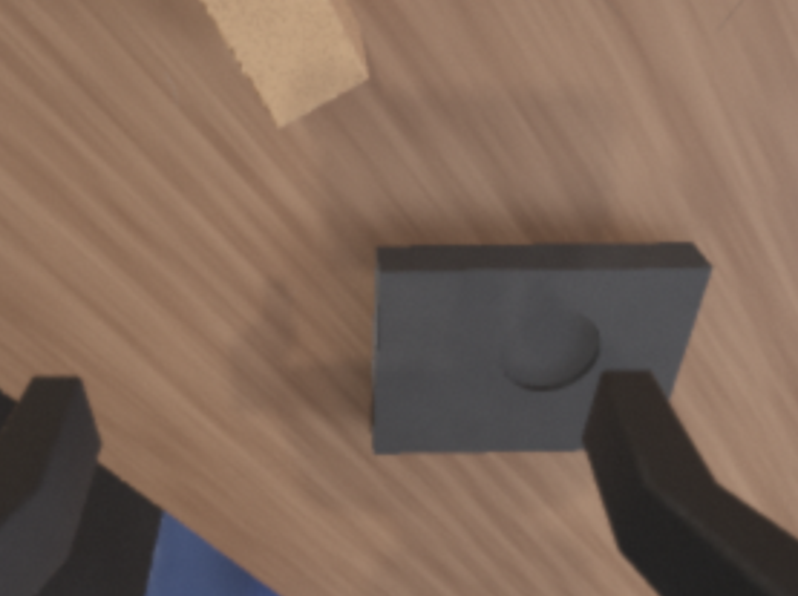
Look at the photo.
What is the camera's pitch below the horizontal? 58 deg
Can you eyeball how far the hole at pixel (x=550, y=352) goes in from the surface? 0.3 centimeters
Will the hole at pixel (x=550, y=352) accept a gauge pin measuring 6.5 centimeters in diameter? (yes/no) no
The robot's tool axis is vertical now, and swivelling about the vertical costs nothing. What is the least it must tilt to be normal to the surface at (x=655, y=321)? 0 deg
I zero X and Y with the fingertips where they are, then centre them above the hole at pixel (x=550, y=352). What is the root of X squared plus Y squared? 11.0 centimeters
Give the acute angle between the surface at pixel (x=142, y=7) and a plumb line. 90 deg
